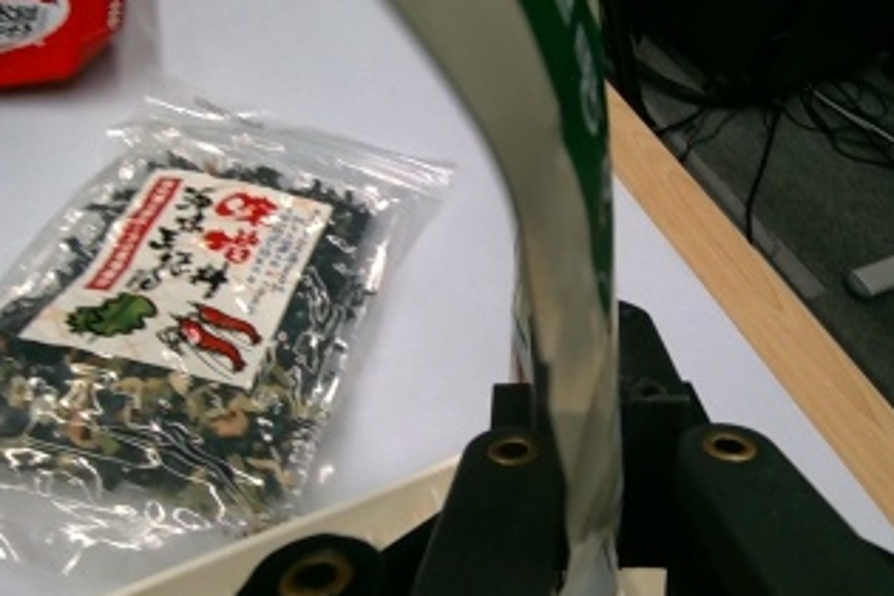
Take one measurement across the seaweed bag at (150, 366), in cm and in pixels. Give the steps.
Actual size ≈ 25.8 cm
Edges: (54, 566), (266, 126)
Apparent size = √((266 − 54)² + (566 − 126)²) = 488 px
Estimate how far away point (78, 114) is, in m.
0.377
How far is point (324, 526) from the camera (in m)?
0.225
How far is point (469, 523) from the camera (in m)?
0.062
